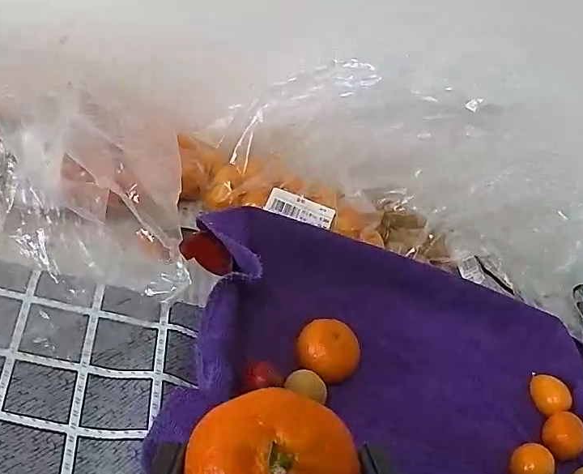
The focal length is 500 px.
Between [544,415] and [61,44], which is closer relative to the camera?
[544,415]

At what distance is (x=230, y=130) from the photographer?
421mm

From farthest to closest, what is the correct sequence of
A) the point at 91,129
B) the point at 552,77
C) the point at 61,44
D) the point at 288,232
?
the point at 552,77
the point at 61,44
the point at 288,232
the point at 91,129

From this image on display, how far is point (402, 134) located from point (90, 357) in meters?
0.343

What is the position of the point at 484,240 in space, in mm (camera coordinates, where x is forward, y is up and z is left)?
(474, 2, -192)

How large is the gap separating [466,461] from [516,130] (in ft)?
1.227

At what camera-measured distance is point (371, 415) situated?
0.971 ft

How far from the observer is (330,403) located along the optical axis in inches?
11.49

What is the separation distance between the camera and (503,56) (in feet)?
1.550

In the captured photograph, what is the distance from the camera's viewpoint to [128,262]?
11.77 inches

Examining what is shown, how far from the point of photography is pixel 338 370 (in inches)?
11.57

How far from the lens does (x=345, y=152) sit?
0.457 m

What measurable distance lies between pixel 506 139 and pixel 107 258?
0.426m

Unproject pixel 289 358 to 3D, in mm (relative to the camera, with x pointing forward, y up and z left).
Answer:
(310, -77, 1)

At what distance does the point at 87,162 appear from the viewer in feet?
1.037

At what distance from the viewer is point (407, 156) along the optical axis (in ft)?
1.558

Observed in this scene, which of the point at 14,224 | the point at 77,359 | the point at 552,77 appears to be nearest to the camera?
the point at 77,359

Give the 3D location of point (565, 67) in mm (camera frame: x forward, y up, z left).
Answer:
(482, 204, -306)

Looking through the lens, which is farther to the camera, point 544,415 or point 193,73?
point 193,73

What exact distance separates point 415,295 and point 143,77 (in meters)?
0.316

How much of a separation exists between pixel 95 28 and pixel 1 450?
369 millimetres

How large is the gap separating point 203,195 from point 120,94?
0.137m

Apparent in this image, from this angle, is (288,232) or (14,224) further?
(288,232)
